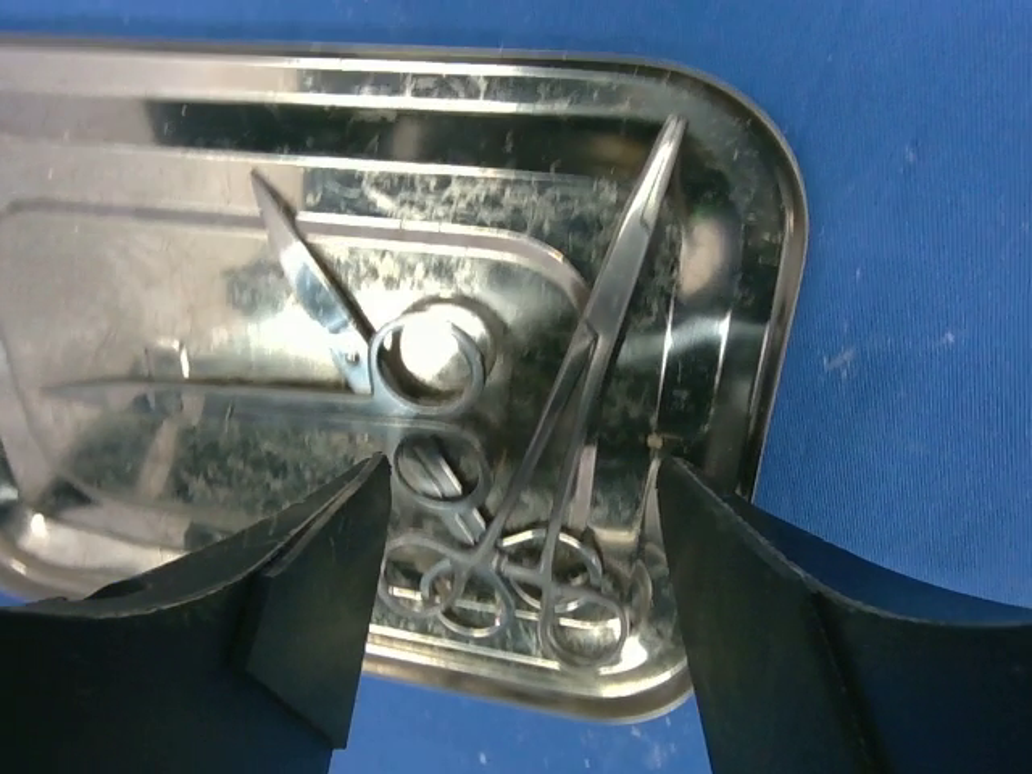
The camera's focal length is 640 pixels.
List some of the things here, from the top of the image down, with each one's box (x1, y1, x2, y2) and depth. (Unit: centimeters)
silver metal tray: [0, 42, 806, 721], 15.9 cm
silver surgical scissors: [385, 116, 685, 666], 14.9 cm
silver surgical scissors: [47, 173, 492, 542], 16.3 cm

